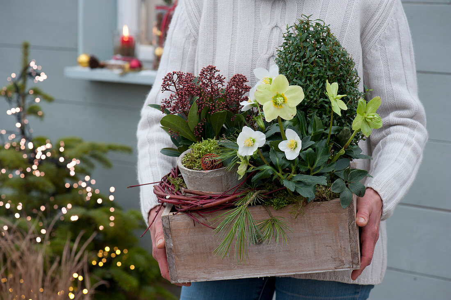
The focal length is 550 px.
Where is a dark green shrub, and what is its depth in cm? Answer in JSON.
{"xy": [319, 67], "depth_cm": 91.7}
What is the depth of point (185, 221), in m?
0.946
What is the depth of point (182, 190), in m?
0.951
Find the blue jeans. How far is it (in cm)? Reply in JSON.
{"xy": [277, 286], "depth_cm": 118.7}
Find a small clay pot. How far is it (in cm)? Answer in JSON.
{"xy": [208, 178], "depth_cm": 90.9}
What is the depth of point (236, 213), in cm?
90.7
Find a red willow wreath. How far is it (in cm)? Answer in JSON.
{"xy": [195, 198], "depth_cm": 91.8}
